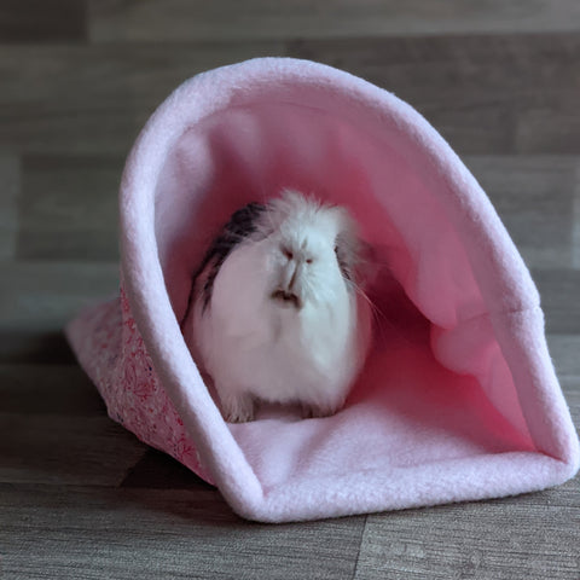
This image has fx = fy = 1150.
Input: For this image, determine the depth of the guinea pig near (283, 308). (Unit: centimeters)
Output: 64.9 cm, roughly.
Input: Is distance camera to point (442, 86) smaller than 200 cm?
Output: yep
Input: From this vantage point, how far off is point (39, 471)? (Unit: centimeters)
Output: 65.4 cm.
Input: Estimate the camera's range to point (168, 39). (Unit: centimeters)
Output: About 93.6 cm from the camera.
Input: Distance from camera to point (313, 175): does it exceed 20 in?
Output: yep
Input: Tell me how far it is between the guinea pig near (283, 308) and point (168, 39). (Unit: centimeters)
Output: About 37.1 cm, straight-line.
